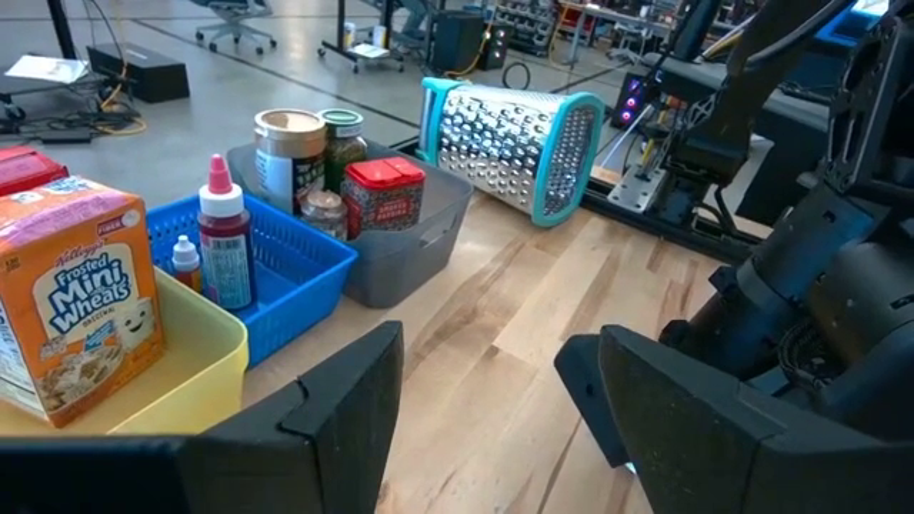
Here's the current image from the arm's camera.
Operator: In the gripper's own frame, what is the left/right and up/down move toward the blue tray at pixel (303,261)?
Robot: Left 141 millimetres / down 76 millimetres.
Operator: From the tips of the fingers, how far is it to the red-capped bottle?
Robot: 275 millimetres.
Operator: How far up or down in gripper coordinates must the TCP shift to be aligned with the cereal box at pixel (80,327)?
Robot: Down 62 millimetres.
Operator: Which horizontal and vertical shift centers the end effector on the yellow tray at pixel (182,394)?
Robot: Left 146 millimetres / down 82 millimetres.
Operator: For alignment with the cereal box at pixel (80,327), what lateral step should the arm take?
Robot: Left 214 millimetres.
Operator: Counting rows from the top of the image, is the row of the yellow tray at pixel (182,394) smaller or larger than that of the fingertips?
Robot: Larger.
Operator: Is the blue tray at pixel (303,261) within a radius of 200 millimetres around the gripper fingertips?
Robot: No.
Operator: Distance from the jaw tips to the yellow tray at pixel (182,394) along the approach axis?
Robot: 91 millimetres.
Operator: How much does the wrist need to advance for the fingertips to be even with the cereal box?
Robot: 121 millimetres.
